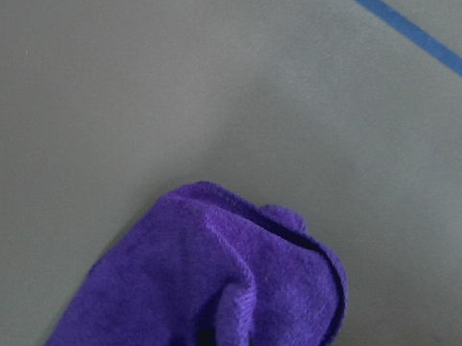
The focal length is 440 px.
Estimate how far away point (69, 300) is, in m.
0.242
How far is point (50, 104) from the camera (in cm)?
26.0
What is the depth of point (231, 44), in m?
0.268
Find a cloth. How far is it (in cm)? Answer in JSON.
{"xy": [266, 296], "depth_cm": 21.9}
